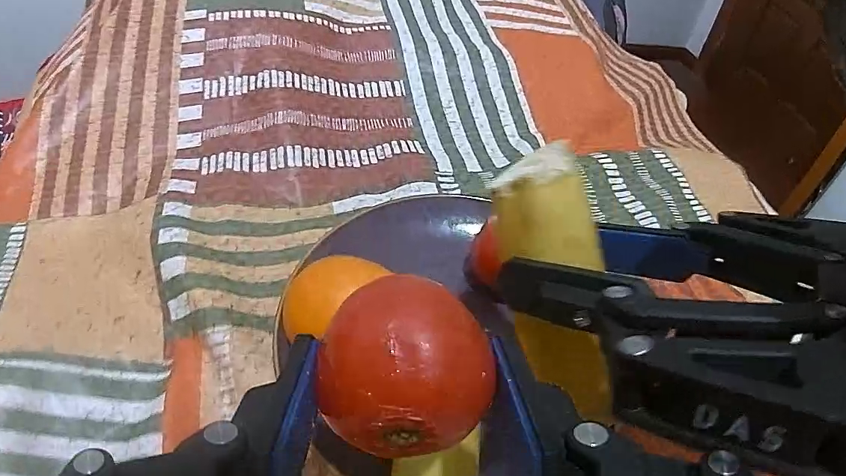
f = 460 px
### I'm trying to figure out the layout here. Is the dark plate @ [426, 234] on the left or the right of the striped patchwork cloth @ [234, 98] in the photo? Return JSON.
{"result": "right"}

### Is the red tomato @ [405, 372] wider than 4 inches in width? Return JSON.
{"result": false}

### To get the striped patchwork cloth @ [234, 98] over to the red tomato @ [405, 372], would it have to go right or left in the image? Return JSON.
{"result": "right"}

